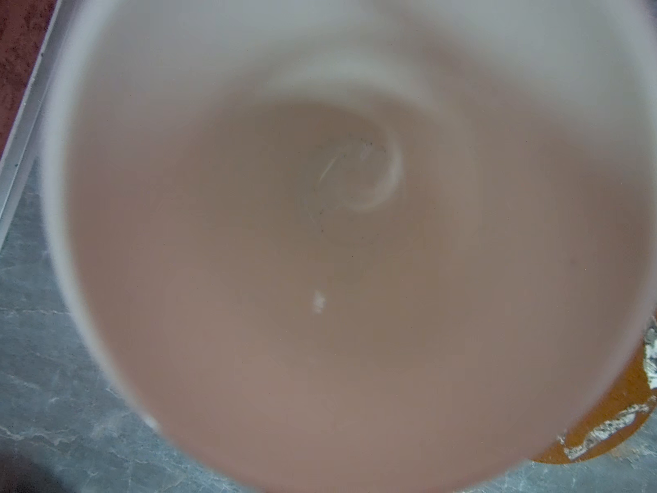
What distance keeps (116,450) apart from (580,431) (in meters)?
0.268

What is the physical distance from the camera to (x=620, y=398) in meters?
0.142

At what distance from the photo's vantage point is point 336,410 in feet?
0.204

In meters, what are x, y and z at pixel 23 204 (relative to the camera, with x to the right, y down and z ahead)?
(-0.160, -0.021, 0.155)

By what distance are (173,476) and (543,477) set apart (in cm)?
22.6

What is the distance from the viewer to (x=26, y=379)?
169 millimetres

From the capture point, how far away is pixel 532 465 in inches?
6.39

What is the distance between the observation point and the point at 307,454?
0.201 feet

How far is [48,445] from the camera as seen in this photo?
0.174 metres

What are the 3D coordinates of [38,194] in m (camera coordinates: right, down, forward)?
(-0.152, -0.026, 0.154)

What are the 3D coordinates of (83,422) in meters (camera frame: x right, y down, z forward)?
(-0.143, 0.096, 0.171)

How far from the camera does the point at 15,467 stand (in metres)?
0.177

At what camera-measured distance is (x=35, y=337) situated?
16.5 cm

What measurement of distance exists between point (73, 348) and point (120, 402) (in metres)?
0.039

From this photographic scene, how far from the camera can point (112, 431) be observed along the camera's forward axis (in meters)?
0.171
